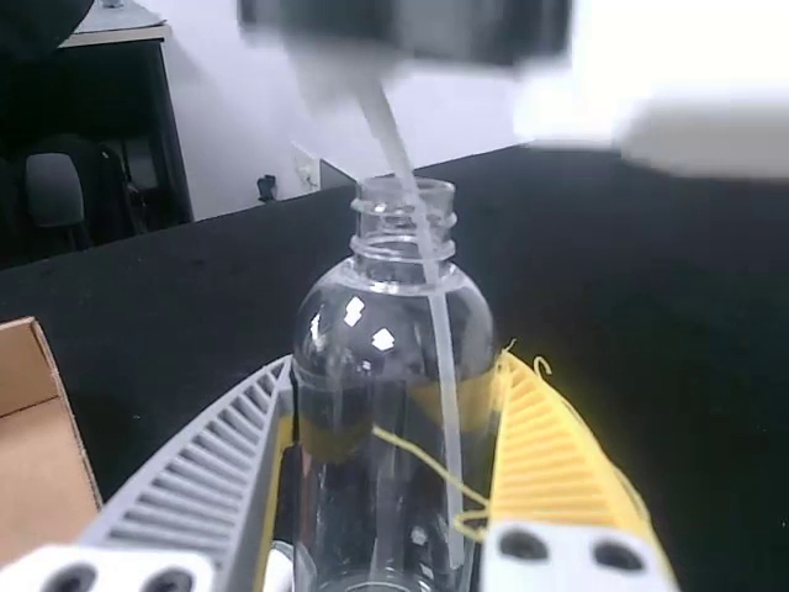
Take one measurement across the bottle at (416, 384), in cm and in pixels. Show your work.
Physical size ≈ 3.9 cm
Edge pixels: (297, 384), (492, 384)
Size in pixels = 492 − 297 = 195 px
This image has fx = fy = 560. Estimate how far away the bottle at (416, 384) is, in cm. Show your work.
Distance from the camera = focal length × physical size / size in pixels = 560 × 3.9 / 195 = 11.2 cm
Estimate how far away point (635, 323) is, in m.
0.419
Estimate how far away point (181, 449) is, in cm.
9.7
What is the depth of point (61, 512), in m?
0.272
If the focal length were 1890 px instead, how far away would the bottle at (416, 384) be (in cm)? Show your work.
Distance from the camera = focal length × physical size / size in pixels = 1890 × 3.9 / 195 = 37.8 cm
